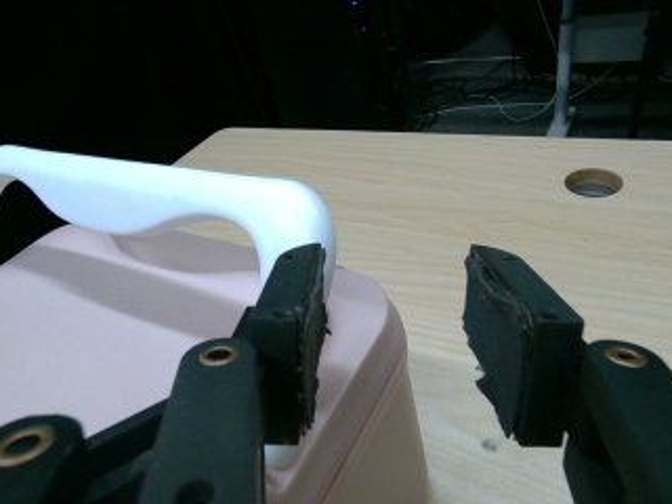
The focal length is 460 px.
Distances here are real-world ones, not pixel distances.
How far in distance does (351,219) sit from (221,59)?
1.243 metres

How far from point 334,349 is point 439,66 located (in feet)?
7.354

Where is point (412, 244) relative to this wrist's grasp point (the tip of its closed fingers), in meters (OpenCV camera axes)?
(0.056, -0.013, 0.298)

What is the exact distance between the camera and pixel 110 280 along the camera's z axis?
8.40 inches

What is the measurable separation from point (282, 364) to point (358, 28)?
5.893 feet

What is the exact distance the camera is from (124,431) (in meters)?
0.064

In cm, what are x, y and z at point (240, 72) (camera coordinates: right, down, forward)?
(-31.9, -60.5, 154.7)

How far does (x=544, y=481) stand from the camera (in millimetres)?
236

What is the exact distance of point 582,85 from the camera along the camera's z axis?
166.7 centimetres

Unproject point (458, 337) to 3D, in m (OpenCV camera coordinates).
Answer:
(0.087, 0.060, 0.321)

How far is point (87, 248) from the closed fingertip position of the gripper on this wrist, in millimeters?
190

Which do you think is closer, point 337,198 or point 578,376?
point 578,376

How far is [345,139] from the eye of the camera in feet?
1.975

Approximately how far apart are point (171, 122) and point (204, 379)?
1.469m

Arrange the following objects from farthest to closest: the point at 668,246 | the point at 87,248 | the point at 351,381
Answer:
the point at 668,246
the point at 87,248
the point at 351,381

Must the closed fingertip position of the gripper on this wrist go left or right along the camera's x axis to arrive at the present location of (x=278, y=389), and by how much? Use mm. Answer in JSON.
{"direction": "left", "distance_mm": 23}

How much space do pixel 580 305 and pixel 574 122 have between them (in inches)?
61.55

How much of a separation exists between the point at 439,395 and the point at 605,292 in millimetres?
144

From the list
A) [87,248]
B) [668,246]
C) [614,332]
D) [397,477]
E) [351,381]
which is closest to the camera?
[351,381]

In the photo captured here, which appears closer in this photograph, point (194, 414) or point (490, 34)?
point (194, 414)

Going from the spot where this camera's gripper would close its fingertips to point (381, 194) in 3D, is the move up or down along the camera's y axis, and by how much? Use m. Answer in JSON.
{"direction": "up", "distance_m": 0.068}

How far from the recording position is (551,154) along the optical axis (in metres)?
0.465

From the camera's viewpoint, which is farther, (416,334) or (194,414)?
(416,334)

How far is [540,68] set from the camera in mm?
1823

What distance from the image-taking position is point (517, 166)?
461mm

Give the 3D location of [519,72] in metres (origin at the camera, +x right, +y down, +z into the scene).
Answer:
(0.801, -0.782, 1.944)

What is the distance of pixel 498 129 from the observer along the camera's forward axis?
1712 mm
